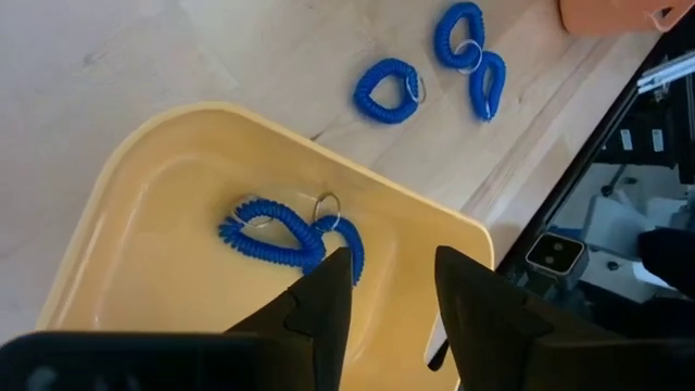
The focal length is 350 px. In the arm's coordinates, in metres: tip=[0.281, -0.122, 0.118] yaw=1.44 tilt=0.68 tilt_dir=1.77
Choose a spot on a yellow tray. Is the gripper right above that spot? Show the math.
Yellow tray: at (153, 276)
Going straight down, the gripper lands at: (245, 210)
Error right in the picture ~ -0.048 m
Error up in the picture ~ -0.032 m
Picture right, in the arm's axes = (cos(yaw), sin(yaw)) = (cos(1.44), sin(1.44)) = (0.130, 0.991)
Picture up, in the arm's axes = (-sin(yaw), cos(yaw)) = (-0.991, 0.130)
Move = error right * picture right + error up * picture up = -0.048 * (0.130, 0.991) + (-0.032) * (-0.991, 0.130) = (0.025, -0.052) m
Target = tip + move = (0.281, -0.122) + (0.025, -0.052) = (0.306, -0.174) m
Distance to move = sqrt(0.025**2 + (-0.052)**2) = 0.058 m
Lined up (within 0.02 m)? 0.058 >= 0.02, so no
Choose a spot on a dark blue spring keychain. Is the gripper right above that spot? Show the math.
Dark blue spring keychain: at (305, 256)
Going straight down, the gripper lands at: (245, 210)
Error right in the picture ~ 0.036 m
Error up in the picture ~ -0.034 m
Picture right, in the arm's axes = (cos(yaw), sin(yaw)) = (cos(1.44), sin(1.44)) = (0.130, 0.991)
Picture up, in the arm's axes = (-sin(yaw), cos(yaw)) = (-0.991, 0.130)
Move = error right * picture right + error up * picture up = 0.036 * (0.130, 0.991) + (-0.034) * (-0.991, 0.130) = (0.038, 0.031) m
Target = tip + move = (0.281, -0.122) + (0.038, 0.031) = (0.319, -0.091) m
Distance to move = sqrt(0.038**2 + 0.031**2) = 0.049 m
Lined up (within 0.02 m)? 0.049 >= 0.02, so no
